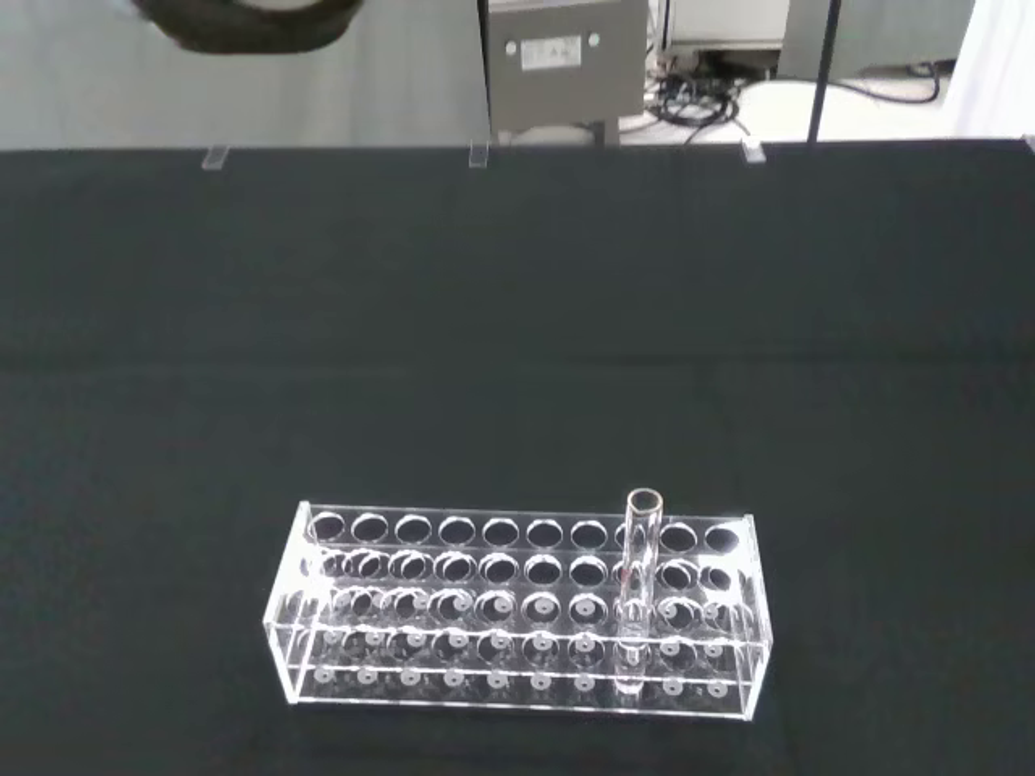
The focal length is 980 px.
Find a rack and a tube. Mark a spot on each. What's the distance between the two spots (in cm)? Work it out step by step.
Rack: at (518, 621), depth ≈ 50.7 cm
Tube: at (639, 568), depth ≈ 47.4 cm
Offset across the image ≈ 6.7 cm
Depth offset = 50.7 - 47.4 = 3.3 cm
Straight-line distance = sqrt(offset across the image^2 + depth offset^2) = sqrt(6.7^2 + 3.3^2) = 7.5 cm
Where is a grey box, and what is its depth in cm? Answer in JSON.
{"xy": [565, 55], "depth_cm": 189.8}
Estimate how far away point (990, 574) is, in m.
0.595
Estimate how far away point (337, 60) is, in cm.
146.1
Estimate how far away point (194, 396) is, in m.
0.718
